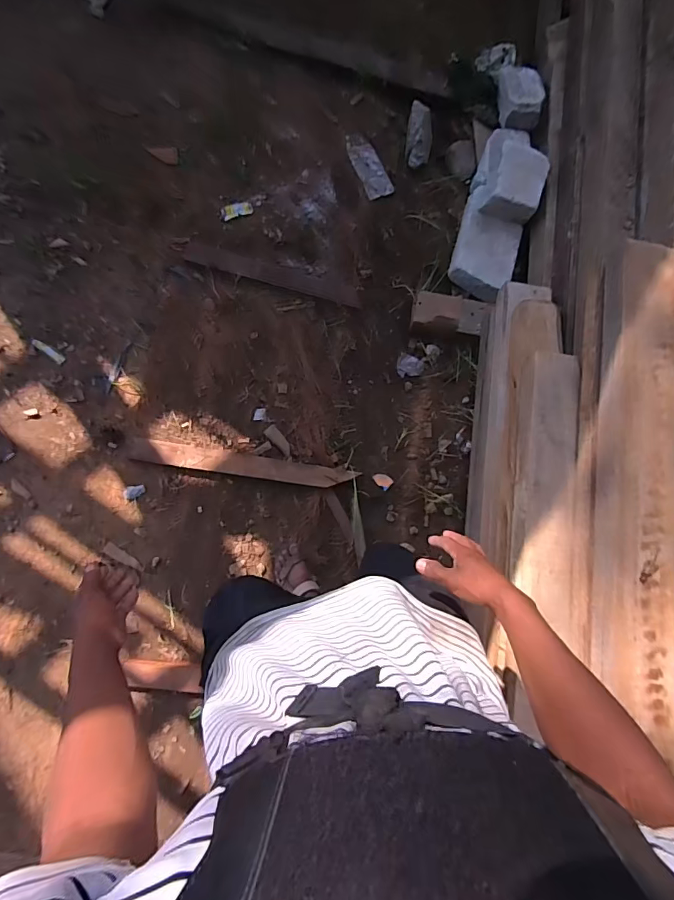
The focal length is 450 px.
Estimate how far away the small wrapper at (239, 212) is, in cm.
153.3
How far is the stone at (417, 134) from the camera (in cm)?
158.9
